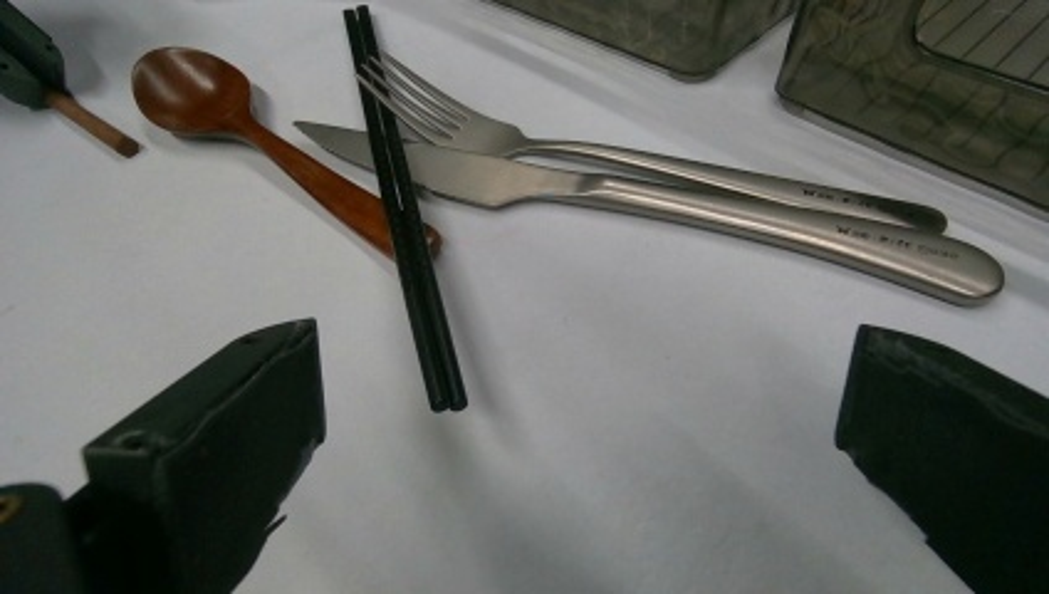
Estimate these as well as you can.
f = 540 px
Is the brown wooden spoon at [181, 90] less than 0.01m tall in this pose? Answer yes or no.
No.
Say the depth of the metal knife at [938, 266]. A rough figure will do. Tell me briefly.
About 0.14m.
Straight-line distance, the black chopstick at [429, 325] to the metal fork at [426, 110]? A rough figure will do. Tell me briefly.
Looks like 0.12m.
